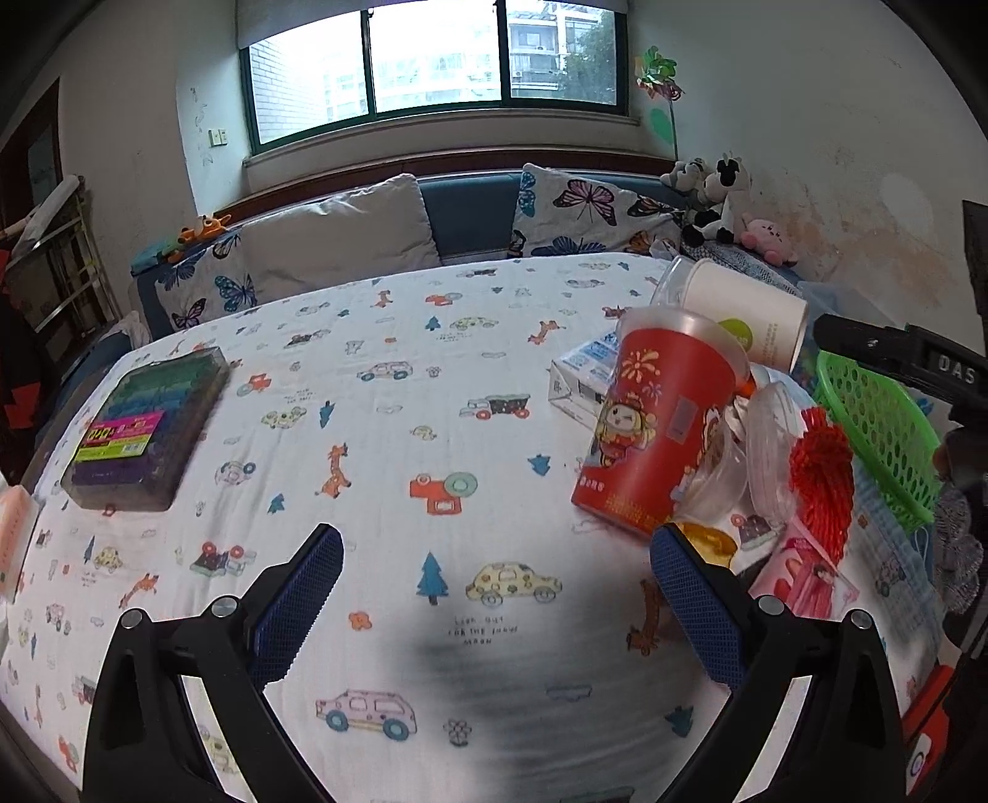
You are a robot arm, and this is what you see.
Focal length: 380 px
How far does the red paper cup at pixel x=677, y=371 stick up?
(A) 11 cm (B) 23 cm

A

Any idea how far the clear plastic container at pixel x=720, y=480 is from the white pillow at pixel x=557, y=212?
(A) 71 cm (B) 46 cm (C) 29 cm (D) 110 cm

D

